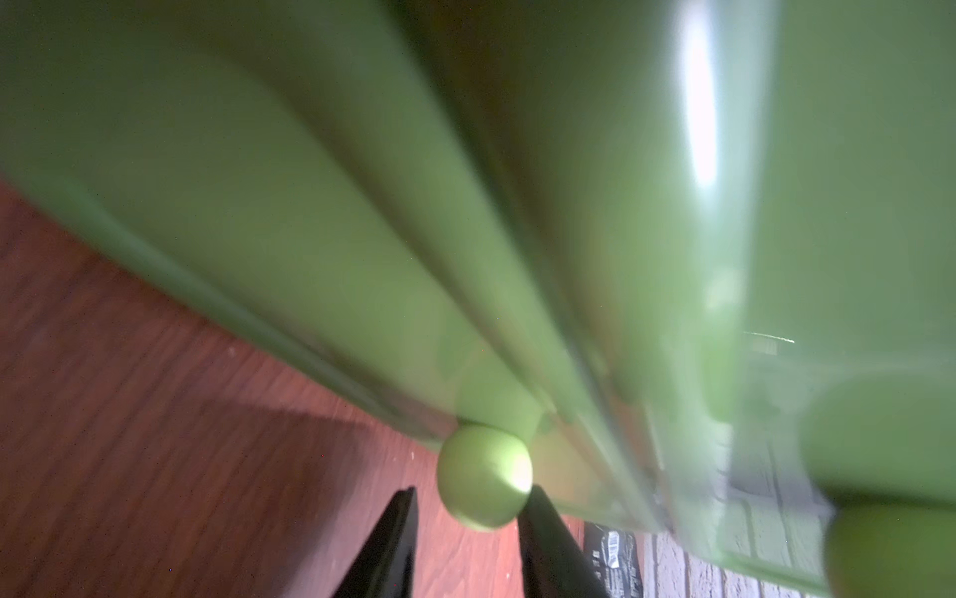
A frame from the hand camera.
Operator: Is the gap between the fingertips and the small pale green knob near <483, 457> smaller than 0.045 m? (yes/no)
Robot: Yes
